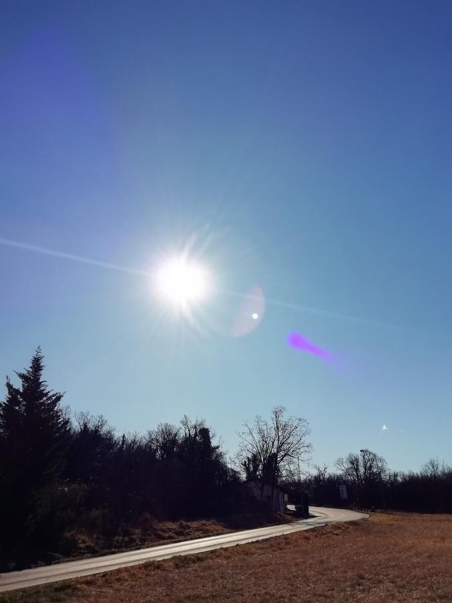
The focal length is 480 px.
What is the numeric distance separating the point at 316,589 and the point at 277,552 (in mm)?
10405

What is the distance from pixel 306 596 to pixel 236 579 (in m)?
3.82

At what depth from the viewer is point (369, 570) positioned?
16531 mm

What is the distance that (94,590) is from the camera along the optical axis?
14648 millimetres

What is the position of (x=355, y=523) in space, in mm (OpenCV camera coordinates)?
(11554, 19740, 42250)

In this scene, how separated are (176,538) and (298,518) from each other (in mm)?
27604

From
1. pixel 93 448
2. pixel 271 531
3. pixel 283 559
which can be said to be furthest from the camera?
pixel 93 448

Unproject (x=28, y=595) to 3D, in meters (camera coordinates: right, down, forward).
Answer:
(-5.58, 8.32, 13.45)

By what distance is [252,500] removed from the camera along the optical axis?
5709 cm

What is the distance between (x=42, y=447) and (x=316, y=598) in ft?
63.1

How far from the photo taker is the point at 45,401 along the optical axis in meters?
28.1

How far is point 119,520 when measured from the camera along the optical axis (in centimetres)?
3728

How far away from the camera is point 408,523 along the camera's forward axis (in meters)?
44.6

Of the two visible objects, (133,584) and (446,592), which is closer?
(446,592)

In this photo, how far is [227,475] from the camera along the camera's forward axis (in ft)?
219

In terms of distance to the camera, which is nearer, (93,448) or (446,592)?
(446,592)

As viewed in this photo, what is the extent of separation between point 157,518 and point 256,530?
1077 centimetres

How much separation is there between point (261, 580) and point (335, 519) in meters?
37.6

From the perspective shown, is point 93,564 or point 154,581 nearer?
point 154,581

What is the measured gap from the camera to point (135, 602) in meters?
12.7

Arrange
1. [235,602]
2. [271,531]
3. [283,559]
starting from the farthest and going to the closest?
1. [271,531]
2. [283,559]
3. [235,602]

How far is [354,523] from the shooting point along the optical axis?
4206 cm

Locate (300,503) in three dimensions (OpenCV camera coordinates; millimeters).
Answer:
(11055, 29874, 70250)
